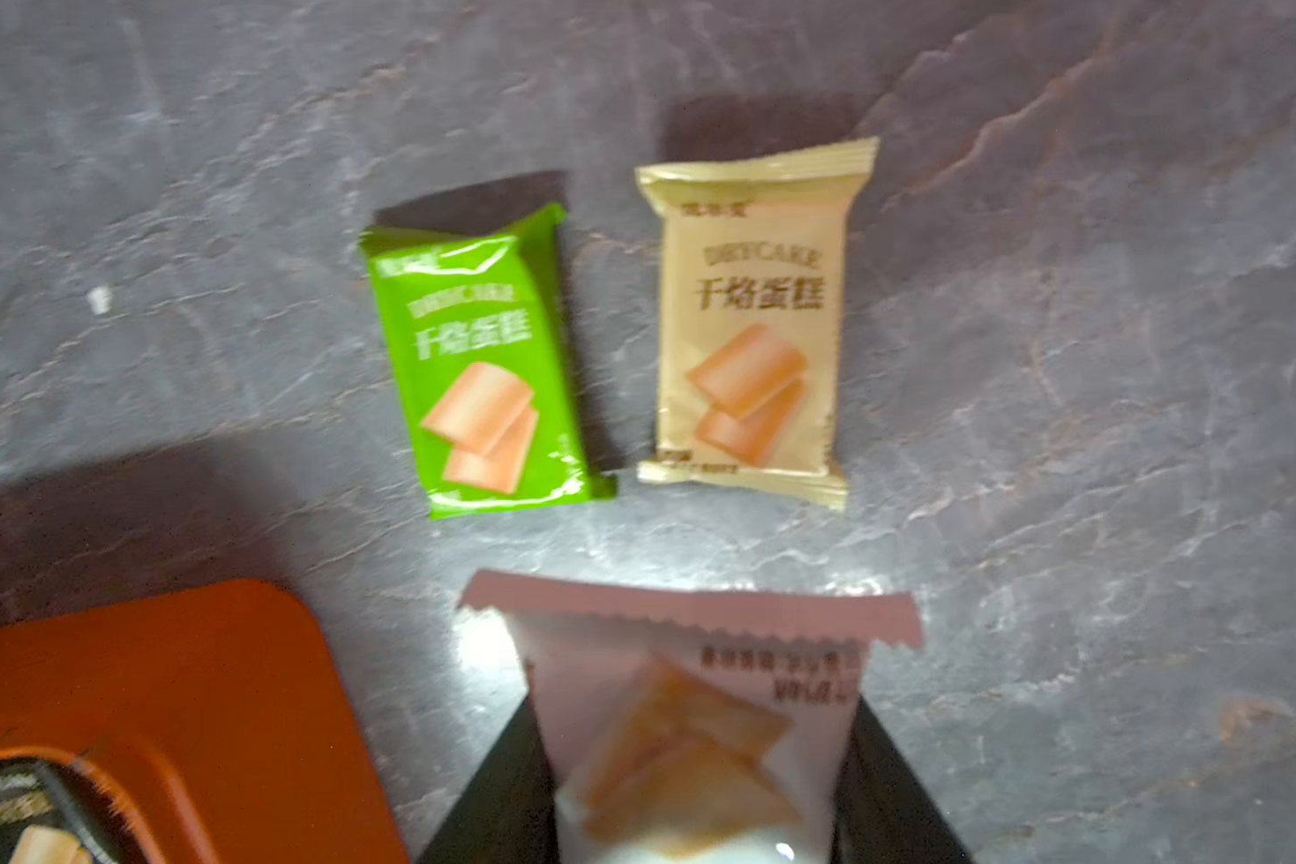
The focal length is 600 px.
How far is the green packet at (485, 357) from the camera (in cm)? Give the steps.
Real size ≈ 6.6 cm
Edges: (464, 237), (513, 509)
Apparent size = √((513 - 464)² + (509 - 237)²) = 276 px
Distance = focal length × real size / apparent size = 600 × 6.6 / 276 = 14.3 cm
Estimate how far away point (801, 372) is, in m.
0.14
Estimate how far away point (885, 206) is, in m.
0.15
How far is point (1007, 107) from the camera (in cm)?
14.3
